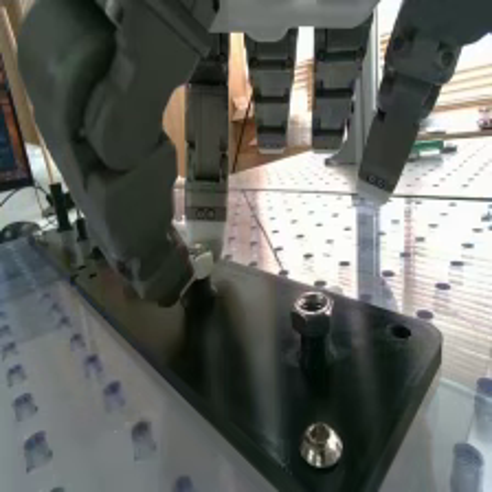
The distance between the lens and the larger nut at (310, 312) is 9 cm.
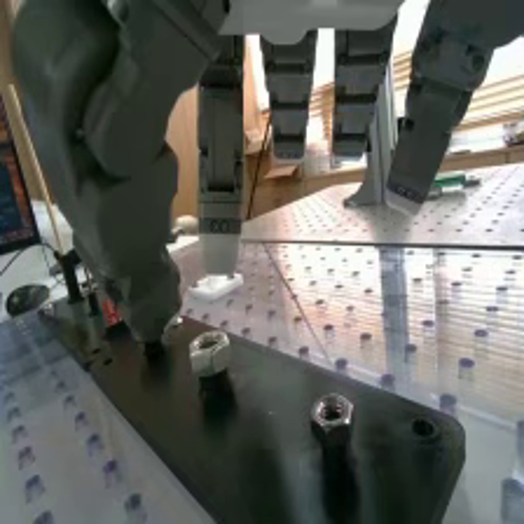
The distance between the lens and the smaller nut at (209, 354) is 14 cm.
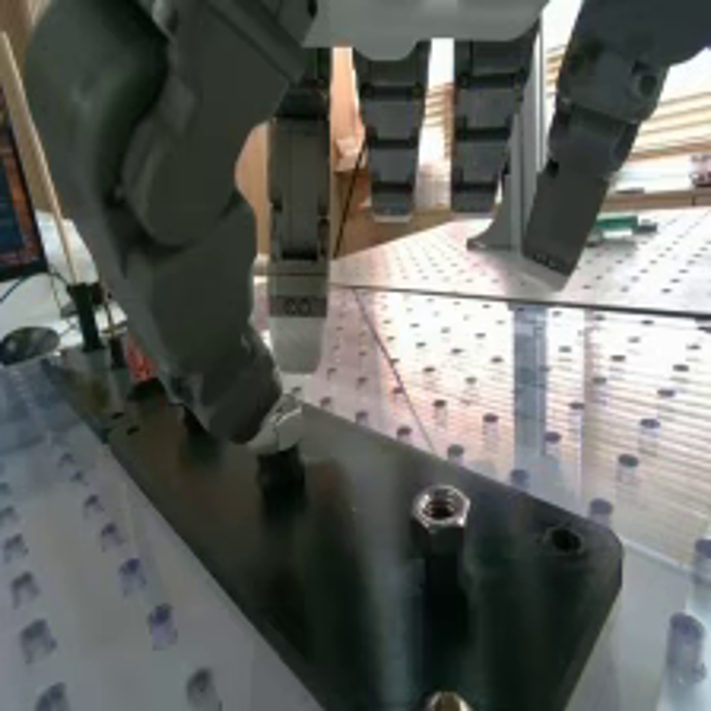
The distance between the lens and the larger nut at (439, 515) is 10 cm.
